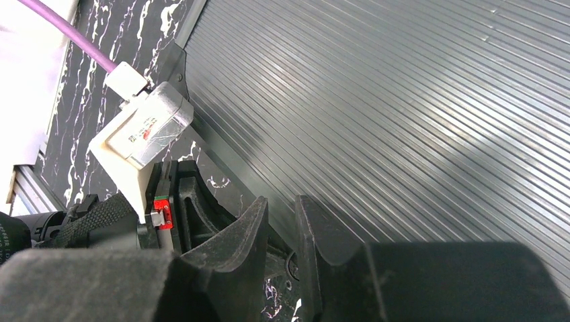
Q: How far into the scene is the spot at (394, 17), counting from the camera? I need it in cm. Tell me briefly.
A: 13.7cm from the camera.
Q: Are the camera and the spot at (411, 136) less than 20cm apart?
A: yes
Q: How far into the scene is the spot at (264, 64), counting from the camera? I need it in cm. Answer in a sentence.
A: That's 17.2cm.
